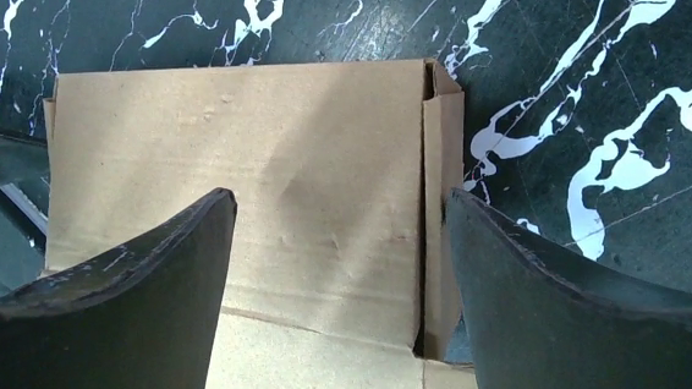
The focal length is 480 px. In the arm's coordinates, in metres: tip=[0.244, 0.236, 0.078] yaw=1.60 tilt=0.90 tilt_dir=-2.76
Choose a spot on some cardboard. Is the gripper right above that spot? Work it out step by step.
Cardboard: at (257, 171)
Spot straight below the gripper: (352, 197)
Offset right in the picture ≈ -0.037 m
Offset up in the picture ≈ 0.007 m
Picture right, in the arm's axes = (cos(yaw), sin(yaw)) = (cos(1.60), sin(1.60)) = (-0.029, 1.000)
Picture up, in the arm's axes = (-sin(yaw), cos(yaw)) = (-1.000, -0.029)
Move = offset right × picture right + offset up × picture up = -0.037 × (-0.029, 1.000) + 0.007 × (-1.000, -0.029) = (-0.006, -0.037) m
Goal = tip + move = (0.244, 0.236) + (-0.006, -0.037) = (0.238, 0.199) m
Length of the move = √((-0.006)² + (-0.037)²) = 0.037 m
Lined up (within 0.02 m)? 0.037 ≥ 0.02, so no
